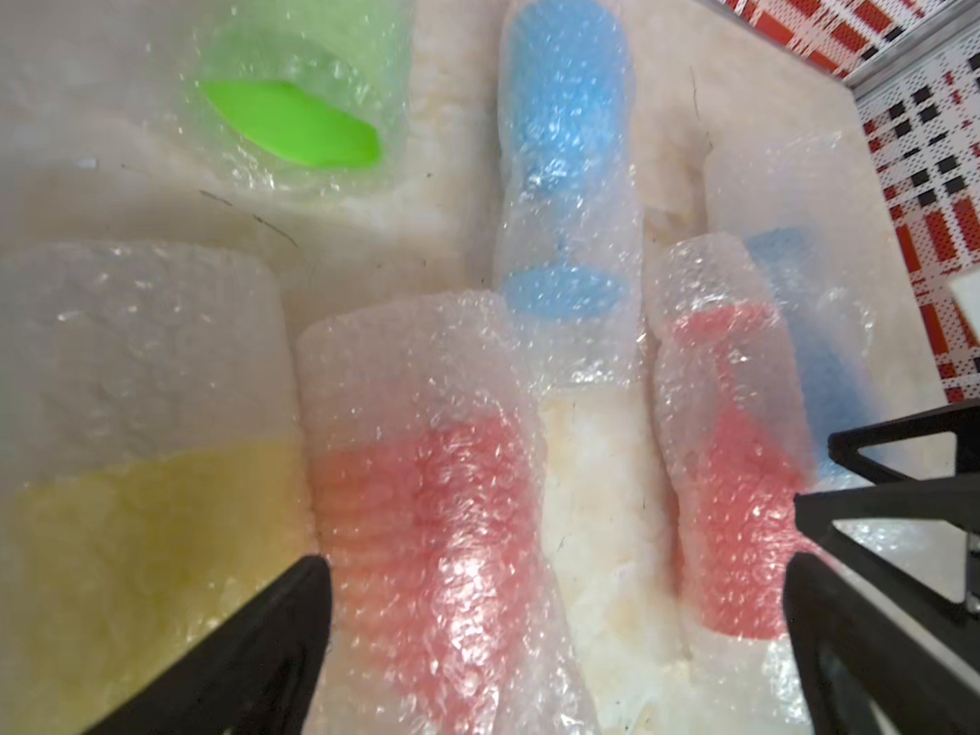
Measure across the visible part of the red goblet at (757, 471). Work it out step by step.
Real size ≈ 6.6 cm
Endpoints: (685, 473), (805, 470)
Apparent size = √((805 - 685)² + (473 - 470)²) = 120 px
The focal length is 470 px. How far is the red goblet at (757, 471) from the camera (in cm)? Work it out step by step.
Depth = focal length × real size / apparent size = 470 × 6.6 / 120 = 25.9 cm
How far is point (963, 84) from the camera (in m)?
0.63
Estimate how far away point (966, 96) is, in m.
0.62
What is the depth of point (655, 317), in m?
0.31
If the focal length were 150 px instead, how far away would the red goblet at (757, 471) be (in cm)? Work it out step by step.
Depth = focal length × real size / apparent size = 150 × 6.6 / 120 = 8.2 cm
